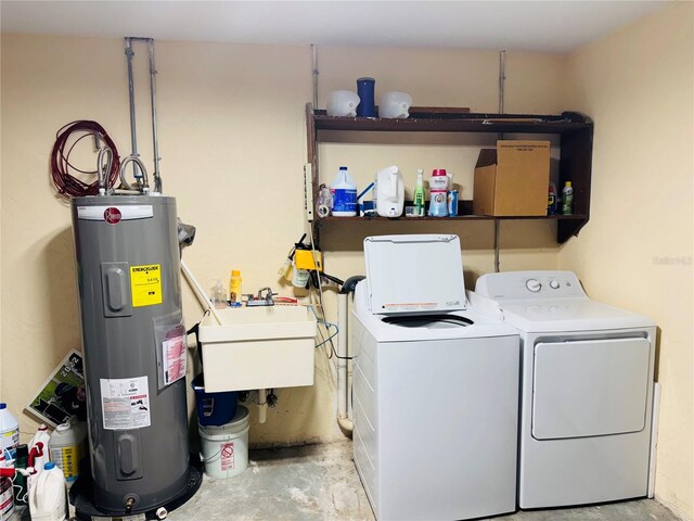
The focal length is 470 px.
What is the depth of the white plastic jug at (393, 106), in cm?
233.4
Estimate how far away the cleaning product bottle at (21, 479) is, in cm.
214.1
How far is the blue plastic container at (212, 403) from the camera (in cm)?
234.2
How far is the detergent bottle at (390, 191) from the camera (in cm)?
228.7
